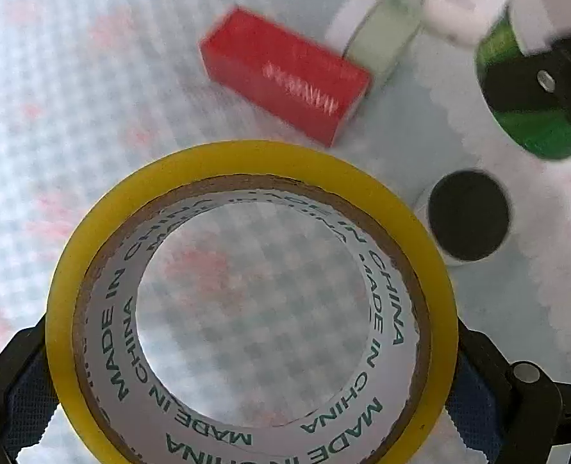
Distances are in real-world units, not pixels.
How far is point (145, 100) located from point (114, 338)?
212 millimetres

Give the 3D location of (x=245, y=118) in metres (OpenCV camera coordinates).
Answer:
(-0.027, -0.078, 0.264)

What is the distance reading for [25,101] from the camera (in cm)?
26.0

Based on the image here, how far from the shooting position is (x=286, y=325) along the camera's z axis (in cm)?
24.0

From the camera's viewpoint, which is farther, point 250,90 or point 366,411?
point 250,90

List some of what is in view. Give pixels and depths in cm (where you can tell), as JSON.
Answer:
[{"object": "yellow tape roll", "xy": [252, 331], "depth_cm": 23.8}, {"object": "green cylindrical container", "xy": [521, 120]}]

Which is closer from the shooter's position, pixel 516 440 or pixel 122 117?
pixel 516 440

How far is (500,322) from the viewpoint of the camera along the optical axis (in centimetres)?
24.2

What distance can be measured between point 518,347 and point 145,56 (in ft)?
1.157

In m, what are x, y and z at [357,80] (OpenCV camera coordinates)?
(0.045, -0.090, 0.224)

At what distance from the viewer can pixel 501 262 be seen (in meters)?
0.250

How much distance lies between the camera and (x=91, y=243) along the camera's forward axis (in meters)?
0.082

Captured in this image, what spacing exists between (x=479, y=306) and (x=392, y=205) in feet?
0.655

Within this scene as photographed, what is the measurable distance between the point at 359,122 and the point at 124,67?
0.603ft

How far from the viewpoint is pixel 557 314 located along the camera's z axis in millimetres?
243

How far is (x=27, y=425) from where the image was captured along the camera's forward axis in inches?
2.66

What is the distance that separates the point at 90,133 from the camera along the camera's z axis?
0.257m

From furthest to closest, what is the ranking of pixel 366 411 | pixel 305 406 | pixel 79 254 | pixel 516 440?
pixel 305 406 > pixel 366 411 > pixel 79 254 > pixel 516 440
